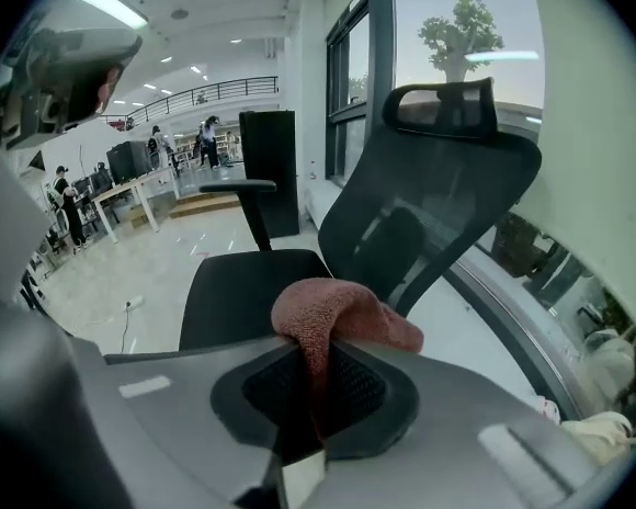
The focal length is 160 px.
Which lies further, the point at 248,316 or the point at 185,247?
the point at 185,247

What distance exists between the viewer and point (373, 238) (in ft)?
1.397

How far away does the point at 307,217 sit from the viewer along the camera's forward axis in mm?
1922

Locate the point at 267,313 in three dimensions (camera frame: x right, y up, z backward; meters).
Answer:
(-0.135, -0.155, -0.415)

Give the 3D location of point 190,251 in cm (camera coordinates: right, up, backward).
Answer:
(-127.8, 2.3, -142.4)

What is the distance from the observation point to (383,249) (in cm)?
38.9

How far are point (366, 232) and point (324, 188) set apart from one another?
52.77 inches

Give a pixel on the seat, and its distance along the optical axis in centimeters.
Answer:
[251, 286], 47.5 centimeters

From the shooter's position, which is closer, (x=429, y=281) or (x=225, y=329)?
(x=429, y=281)

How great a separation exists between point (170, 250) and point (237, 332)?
1.756 metres

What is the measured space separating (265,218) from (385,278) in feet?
4.221

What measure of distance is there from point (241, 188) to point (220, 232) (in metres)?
1.521

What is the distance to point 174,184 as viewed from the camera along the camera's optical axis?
224.6 cm

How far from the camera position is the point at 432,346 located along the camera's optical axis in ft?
1.268

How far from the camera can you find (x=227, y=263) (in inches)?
20.77

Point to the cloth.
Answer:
[338,315]

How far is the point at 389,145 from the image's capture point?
0.438m

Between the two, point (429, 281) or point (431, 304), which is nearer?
point (429, 281)

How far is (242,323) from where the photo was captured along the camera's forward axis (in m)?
0.380
